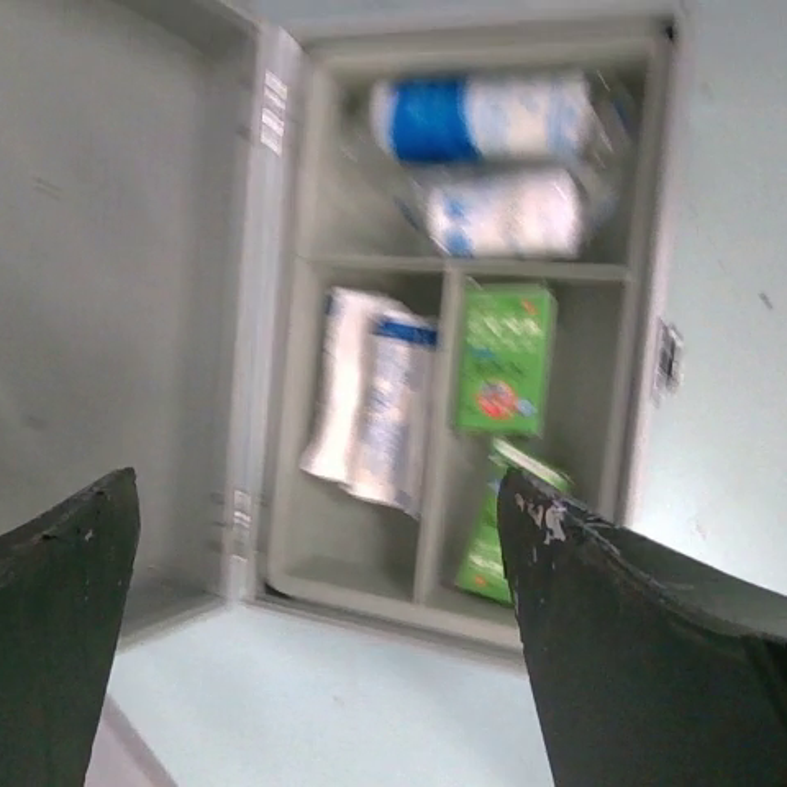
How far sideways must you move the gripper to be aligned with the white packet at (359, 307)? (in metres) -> right by 0.02 metres
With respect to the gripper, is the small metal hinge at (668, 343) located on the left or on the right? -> right
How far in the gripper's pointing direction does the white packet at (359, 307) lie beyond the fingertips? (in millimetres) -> 153 millimetres
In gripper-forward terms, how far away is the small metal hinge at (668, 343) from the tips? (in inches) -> 4 inches
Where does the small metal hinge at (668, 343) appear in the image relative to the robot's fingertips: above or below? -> above
